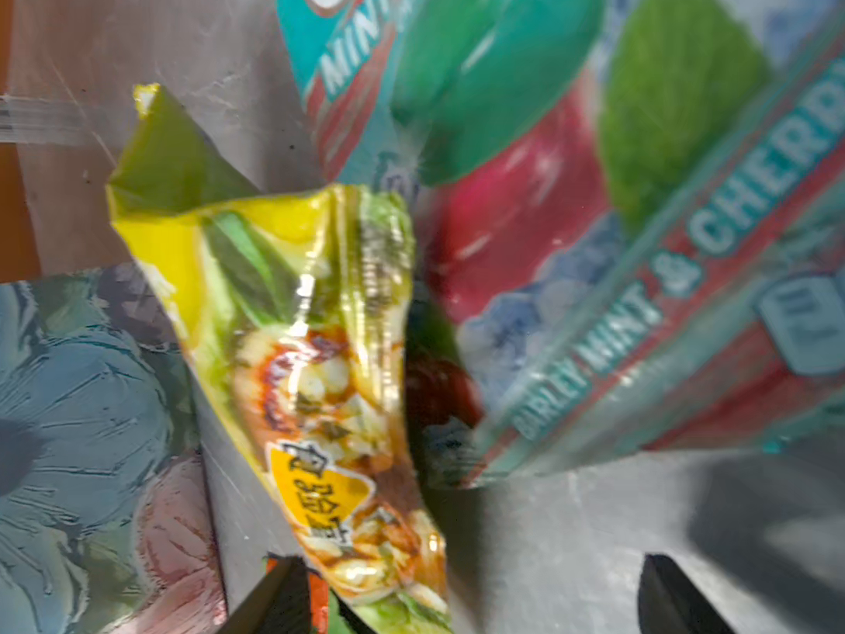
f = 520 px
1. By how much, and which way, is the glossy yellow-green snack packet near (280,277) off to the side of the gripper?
left: 3.3 cm
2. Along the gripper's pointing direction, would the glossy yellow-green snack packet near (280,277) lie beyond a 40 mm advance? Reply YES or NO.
NO
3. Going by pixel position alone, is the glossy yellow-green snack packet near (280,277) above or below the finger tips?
above
